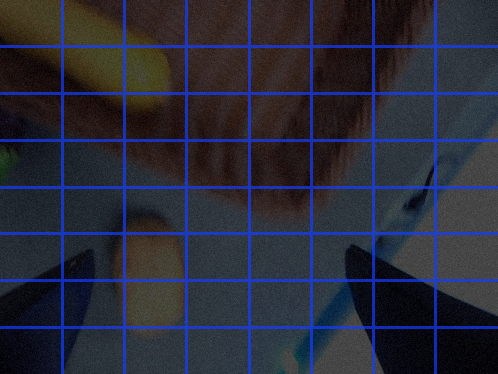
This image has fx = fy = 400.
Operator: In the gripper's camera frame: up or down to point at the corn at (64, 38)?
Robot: up
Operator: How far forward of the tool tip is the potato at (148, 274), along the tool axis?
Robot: 151 mm
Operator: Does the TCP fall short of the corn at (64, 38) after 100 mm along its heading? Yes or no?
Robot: yes
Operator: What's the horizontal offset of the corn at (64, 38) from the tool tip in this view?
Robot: 104 mm left
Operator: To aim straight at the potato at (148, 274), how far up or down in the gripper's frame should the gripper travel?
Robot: 106 mm down
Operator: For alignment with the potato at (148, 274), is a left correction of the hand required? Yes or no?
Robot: yes
